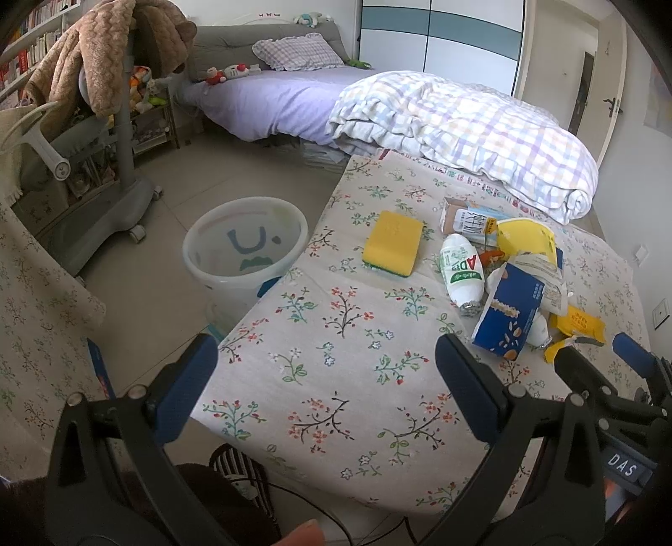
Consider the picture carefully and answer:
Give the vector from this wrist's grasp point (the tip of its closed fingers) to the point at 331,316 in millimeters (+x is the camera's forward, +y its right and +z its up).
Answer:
(125, 6, -18)

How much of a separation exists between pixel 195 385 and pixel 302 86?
968 millimetres

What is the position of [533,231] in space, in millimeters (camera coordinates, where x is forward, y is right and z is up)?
(271, 288, 46)

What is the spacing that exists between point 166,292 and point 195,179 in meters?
0.657

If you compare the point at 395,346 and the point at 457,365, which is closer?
the point at 457,365

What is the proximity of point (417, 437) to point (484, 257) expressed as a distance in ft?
0.790

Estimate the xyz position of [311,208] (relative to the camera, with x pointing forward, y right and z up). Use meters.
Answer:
(0.904, -0.051, 0.199)

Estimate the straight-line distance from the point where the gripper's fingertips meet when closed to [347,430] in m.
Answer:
0.113

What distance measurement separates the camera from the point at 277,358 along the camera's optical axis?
0.720 ft

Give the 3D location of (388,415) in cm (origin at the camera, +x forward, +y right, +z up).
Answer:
(18.9, 5.3, -12.8)

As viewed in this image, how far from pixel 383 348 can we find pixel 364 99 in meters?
0.575

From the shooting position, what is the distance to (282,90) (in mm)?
802

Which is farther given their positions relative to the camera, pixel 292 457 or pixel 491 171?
pixel 491 171

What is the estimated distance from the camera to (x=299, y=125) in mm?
801

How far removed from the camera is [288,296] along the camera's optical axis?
26.7cm

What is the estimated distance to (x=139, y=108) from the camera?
0.999m

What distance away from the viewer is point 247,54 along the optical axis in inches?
47.72

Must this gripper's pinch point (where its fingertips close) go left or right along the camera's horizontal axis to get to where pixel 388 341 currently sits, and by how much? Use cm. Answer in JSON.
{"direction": "right", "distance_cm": 6.1}

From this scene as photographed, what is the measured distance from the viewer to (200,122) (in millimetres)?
1473

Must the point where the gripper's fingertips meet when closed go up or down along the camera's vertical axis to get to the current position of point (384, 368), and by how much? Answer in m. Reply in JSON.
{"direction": "down", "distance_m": 0.060}

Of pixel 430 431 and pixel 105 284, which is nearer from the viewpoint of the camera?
pixel 430 431

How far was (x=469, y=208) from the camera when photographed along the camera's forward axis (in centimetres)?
31.1

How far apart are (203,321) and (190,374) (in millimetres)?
576

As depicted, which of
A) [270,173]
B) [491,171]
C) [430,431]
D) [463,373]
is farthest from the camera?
[270,173]

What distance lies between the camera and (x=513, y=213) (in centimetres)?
41.0

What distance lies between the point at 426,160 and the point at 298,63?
140.3 cm

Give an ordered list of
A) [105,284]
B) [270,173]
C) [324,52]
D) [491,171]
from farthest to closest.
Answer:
[324,52], [270,173], [105,284], [491,171]
